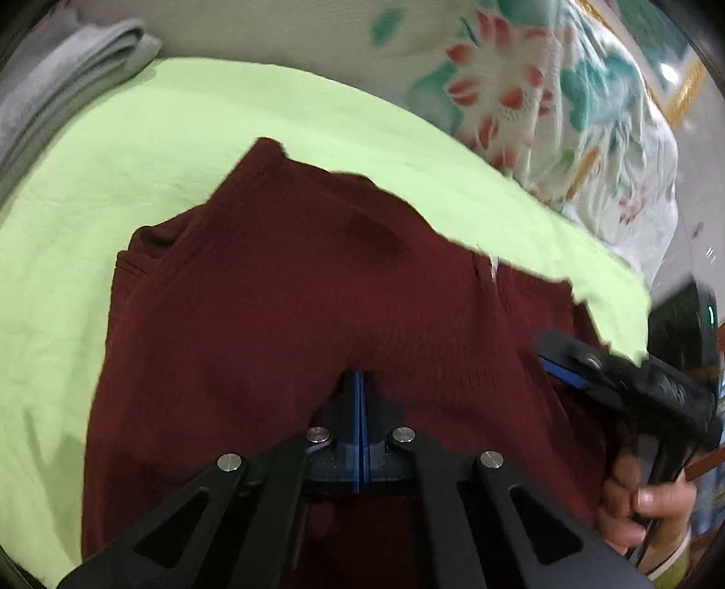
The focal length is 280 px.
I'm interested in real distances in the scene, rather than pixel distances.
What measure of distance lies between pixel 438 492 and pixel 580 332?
279 mm

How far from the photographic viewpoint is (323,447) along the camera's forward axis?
72mm

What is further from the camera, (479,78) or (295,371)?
(479,78)

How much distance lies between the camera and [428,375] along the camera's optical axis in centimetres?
13.5

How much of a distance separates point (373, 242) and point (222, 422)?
4.66 inches

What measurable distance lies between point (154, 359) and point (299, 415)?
6.5 cm

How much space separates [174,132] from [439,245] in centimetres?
20.8

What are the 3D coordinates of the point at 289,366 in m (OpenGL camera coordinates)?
(-0.030, -0.030, -0.113)

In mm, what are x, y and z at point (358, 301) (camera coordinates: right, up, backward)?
(-2, -3, -139)

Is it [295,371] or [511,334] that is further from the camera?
[511,334]

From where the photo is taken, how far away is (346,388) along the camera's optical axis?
4.16 inches

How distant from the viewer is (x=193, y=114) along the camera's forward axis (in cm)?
16.2

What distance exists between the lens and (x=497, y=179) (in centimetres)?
32.4

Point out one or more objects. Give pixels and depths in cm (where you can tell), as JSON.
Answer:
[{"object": "floral quilt", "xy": [545, 88]}, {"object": "folded grey blanket", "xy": [61, 97]}, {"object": "dark red ribbed sweater", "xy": [292, 309], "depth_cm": 12.4}, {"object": "lime green bed sheet", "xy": [131, 148]}]

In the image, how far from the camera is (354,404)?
0.094 metres

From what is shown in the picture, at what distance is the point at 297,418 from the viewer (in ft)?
0.344

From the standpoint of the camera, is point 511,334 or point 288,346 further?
point 511,334

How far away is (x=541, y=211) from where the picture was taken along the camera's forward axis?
1.188ft
